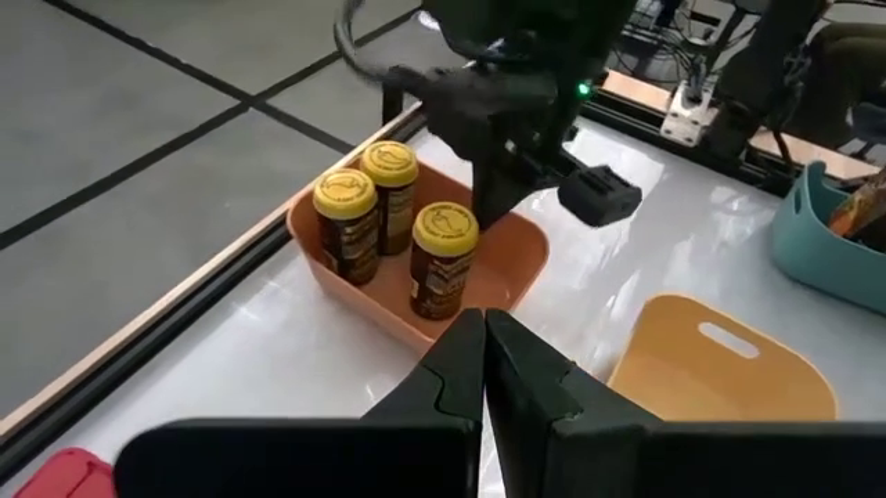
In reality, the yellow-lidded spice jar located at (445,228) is 0.046 m wide.
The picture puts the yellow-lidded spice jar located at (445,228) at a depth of 0.339 m.
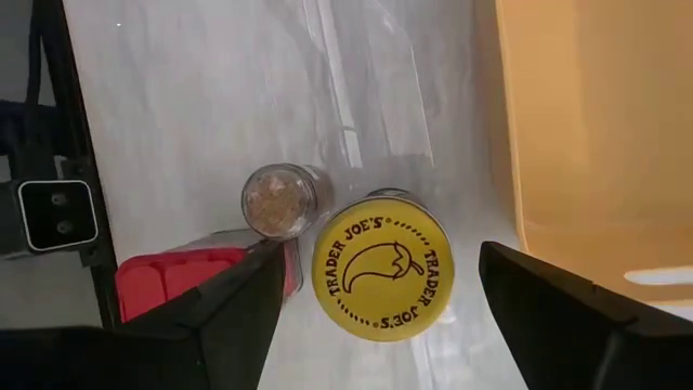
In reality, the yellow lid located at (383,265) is 0.046 m wide.
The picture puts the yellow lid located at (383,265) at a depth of 0.116 m.
